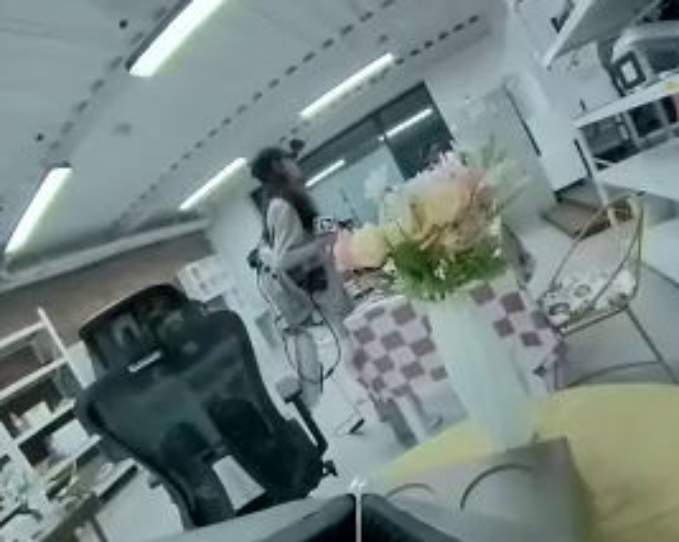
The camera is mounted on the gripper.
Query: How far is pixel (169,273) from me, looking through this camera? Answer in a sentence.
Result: It's roughly 534 cm from the lens.
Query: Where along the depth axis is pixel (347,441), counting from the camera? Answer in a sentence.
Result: That's 222 cm.
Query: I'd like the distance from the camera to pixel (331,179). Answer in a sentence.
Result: I'd say 511 cm.
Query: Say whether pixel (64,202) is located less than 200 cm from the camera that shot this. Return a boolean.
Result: False
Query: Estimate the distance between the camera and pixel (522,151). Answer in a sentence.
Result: It's 468 cm away.
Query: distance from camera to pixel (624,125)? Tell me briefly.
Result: 427 cm or so.
